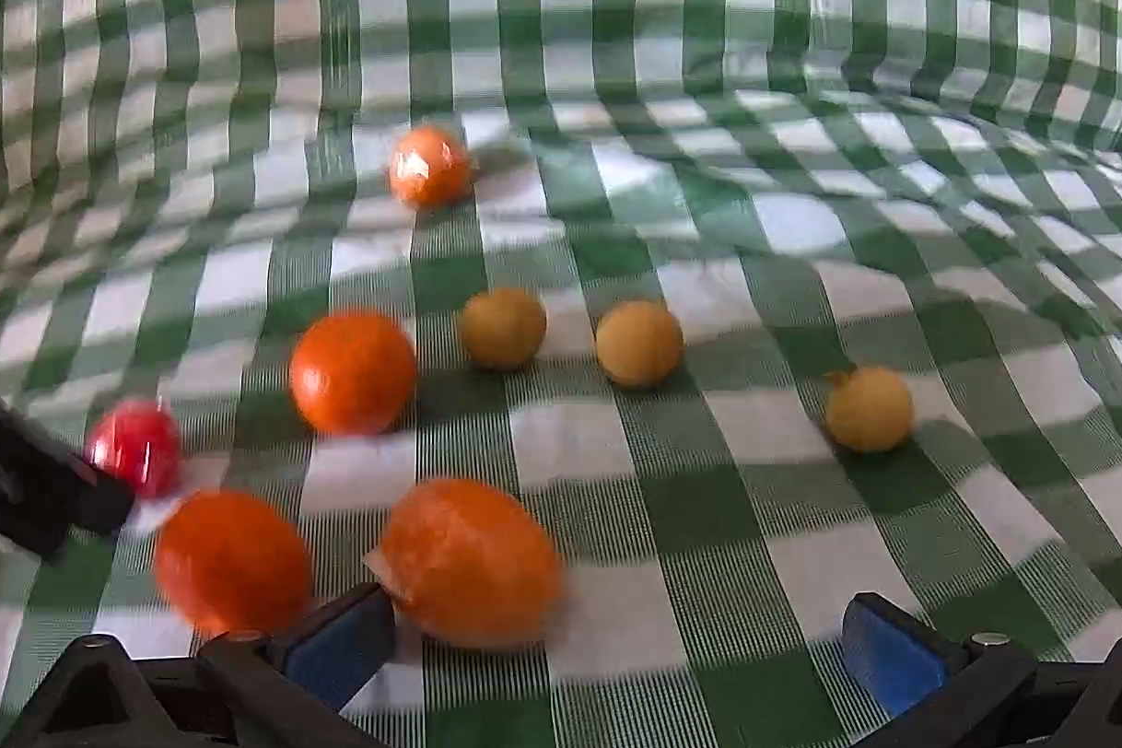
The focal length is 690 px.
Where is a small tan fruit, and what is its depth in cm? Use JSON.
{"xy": [501, 324], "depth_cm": 20.6}
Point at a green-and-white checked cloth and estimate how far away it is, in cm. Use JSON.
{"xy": [941, 100], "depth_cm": 43.5}
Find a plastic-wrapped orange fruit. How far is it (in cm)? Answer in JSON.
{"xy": [230, 562], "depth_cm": 12.3}
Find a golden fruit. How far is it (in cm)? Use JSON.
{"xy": [870, 408], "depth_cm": 18.7}
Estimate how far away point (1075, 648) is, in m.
0.130
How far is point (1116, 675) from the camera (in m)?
0.069
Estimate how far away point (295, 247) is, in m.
0.256
